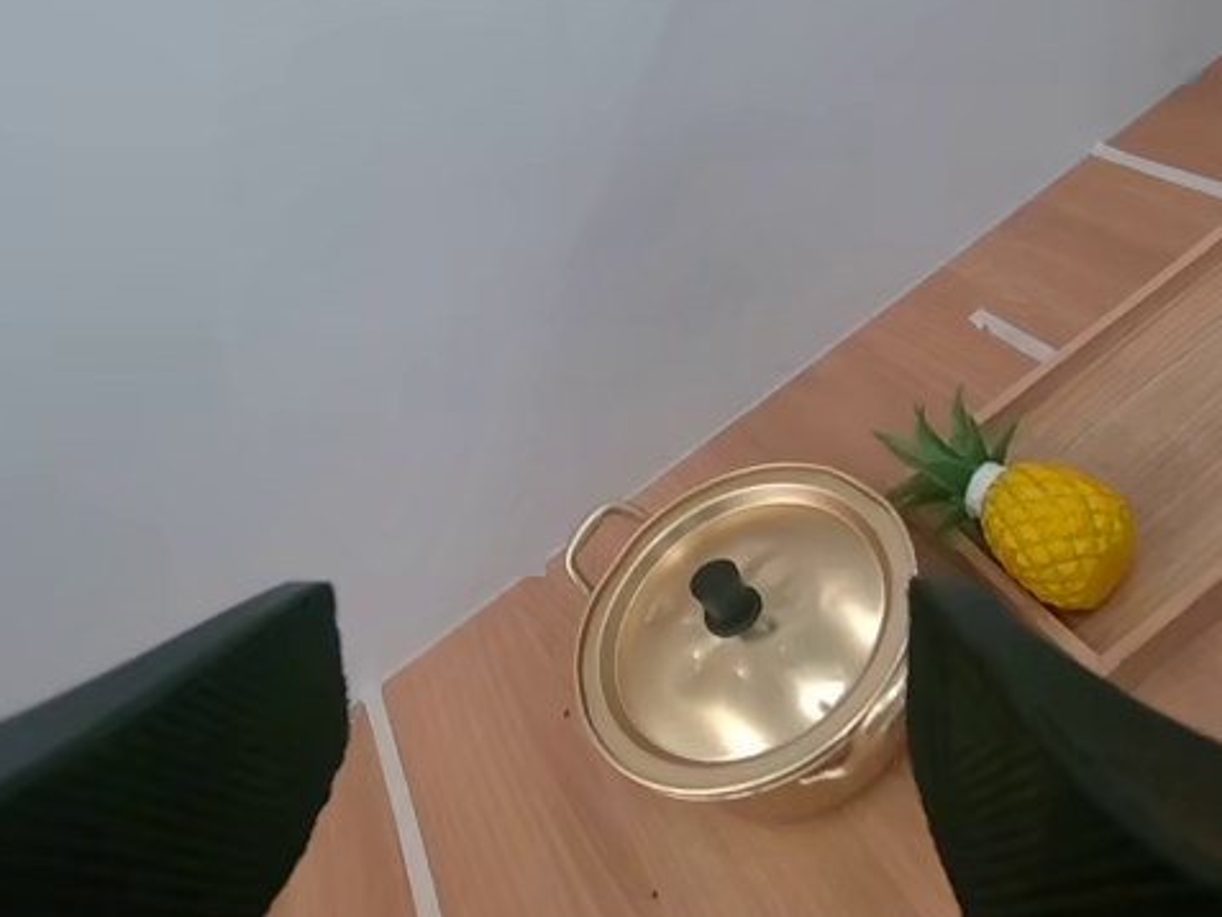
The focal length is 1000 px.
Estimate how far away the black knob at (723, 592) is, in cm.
44.7
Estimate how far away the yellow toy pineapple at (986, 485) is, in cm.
45.2
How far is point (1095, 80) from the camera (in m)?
0.684
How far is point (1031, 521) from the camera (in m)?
0.431
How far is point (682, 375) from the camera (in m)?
0.633
